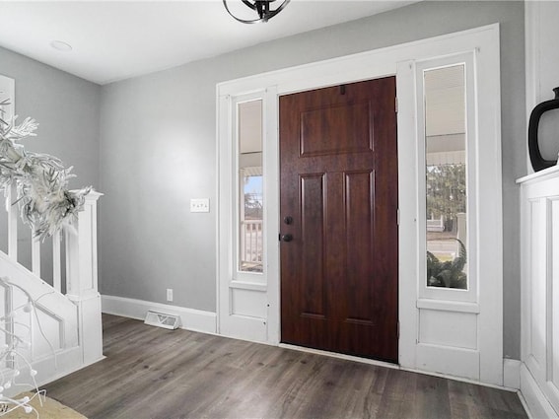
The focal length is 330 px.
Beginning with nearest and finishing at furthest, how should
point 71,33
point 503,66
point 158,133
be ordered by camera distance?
point 503,66 < point 71,33 < point 158,133

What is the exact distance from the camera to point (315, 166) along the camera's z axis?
8.50ft

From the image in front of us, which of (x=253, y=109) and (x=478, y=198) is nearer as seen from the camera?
(x=478, y=198)

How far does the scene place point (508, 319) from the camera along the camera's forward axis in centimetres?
210

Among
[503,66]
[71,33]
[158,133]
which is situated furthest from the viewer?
[158,133]

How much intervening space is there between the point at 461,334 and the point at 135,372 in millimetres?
2221

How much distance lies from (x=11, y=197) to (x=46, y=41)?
1714 millimetres

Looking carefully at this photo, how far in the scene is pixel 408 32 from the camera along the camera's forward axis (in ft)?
7.68

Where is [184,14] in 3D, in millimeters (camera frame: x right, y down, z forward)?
(-711, -1463, 2416)

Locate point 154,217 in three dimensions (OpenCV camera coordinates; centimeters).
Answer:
(-131, 8, 334)

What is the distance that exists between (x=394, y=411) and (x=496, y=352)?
2.66 ft

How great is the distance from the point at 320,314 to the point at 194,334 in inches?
47.2

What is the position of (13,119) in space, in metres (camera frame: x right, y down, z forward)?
(-1.46, -0.49, 1.74)

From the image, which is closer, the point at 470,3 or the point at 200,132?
the point at 470,3

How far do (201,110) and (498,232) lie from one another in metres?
2.58

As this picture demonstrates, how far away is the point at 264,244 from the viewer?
278cm

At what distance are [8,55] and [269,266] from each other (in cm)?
301

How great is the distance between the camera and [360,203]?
2.45m

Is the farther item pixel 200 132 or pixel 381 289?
pixel 200 132

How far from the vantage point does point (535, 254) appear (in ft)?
6.04

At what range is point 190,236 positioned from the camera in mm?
3135

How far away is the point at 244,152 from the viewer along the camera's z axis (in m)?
2.92

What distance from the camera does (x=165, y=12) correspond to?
7.84 ft
